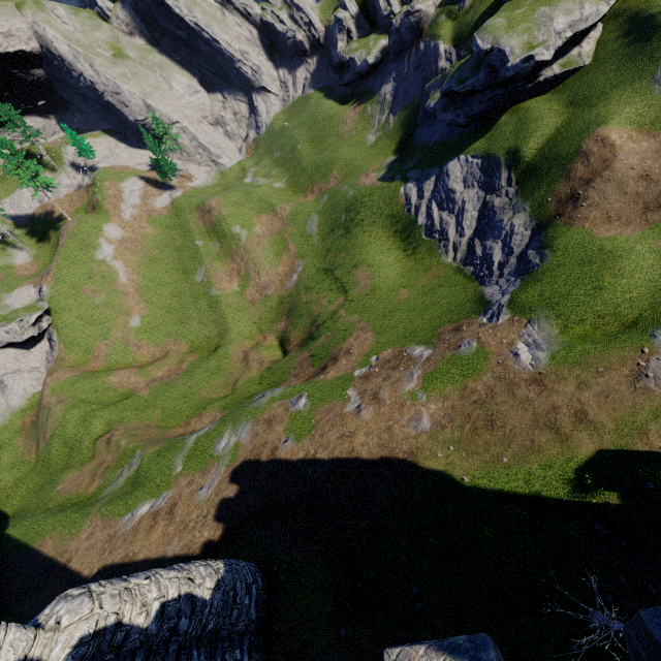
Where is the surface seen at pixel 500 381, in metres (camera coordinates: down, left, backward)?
(3.14, -10.43, -20.30)

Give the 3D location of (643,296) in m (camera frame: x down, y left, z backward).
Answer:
(-2.03, -18.97, -20.00)

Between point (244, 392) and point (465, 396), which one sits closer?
point (465, 396)

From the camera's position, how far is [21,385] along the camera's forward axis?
41.8 m

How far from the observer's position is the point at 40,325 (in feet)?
148

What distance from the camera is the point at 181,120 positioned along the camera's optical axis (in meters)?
63.4

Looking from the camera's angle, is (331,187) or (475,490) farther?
(331,187)

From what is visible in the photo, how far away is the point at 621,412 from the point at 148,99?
265 ft

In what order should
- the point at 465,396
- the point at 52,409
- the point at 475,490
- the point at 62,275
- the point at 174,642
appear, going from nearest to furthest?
1. the point at 174,642
2. the point at 475,490
3. the point at 465,396
4. the point at 52,409
5. the point at 62,275

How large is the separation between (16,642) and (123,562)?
53.5 ft

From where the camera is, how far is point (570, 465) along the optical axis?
608 inches

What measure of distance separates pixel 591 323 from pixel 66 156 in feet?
275

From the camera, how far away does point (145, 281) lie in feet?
169

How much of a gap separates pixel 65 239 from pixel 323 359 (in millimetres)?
48803

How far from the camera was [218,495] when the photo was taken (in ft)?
75.4

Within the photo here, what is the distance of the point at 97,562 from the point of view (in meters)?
22.7

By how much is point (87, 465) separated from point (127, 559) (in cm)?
1446

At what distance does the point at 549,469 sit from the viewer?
51.7 feet

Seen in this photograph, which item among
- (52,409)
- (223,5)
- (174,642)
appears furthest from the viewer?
(223,5)

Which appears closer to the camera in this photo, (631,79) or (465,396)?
(465,396)

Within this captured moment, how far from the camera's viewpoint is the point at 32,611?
71.5ft

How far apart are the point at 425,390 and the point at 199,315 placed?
36670 mm

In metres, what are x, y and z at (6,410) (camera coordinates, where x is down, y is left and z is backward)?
(9.72, 39.31, -40.12)
